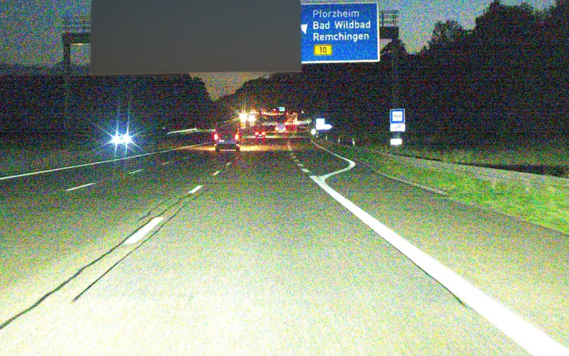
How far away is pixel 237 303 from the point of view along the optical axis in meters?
12.2

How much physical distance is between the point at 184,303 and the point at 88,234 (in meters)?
8.30

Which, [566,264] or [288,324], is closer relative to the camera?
[288,324]

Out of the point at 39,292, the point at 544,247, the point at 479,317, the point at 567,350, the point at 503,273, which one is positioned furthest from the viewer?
the point at 544,247

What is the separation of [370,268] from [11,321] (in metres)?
5.61

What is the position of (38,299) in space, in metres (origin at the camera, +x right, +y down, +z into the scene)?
(-2.18, 1.07, 12.31)

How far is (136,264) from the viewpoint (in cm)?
1574

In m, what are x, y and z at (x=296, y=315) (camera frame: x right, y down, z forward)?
(0.10, 1.13, 11.55)

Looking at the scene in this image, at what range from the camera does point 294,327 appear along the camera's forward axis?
1078 cm

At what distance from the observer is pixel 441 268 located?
15.8 m

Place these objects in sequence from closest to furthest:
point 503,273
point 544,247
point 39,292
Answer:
point 39,292, point 503,273, point 544,247

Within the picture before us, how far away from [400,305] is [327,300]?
669 millimetres

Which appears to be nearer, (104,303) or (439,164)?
(104,303)

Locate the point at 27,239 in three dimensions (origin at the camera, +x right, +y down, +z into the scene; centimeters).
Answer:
(-353, 84, 1907)

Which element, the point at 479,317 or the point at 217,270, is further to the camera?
the point at 217,270

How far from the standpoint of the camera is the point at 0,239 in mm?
19172

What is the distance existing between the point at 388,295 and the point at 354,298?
1.07 feet

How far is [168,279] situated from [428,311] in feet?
10.6

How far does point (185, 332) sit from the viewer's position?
10.5 m

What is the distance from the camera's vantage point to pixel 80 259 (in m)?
16.3

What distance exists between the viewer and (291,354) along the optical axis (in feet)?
31.3

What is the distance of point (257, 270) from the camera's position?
1517 cm

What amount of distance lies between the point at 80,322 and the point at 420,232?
10960mm
